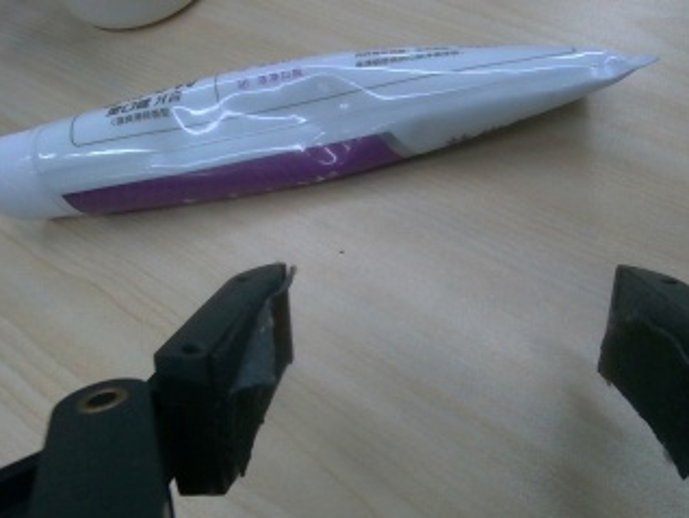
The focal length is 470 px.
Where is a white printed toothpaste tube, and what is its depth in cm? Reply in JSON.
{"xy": [289, 124], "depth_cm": 14.3}
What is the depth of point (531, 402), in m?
0.118
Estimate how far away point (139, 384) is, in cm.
6.5
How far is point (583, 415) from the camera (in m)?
0.115
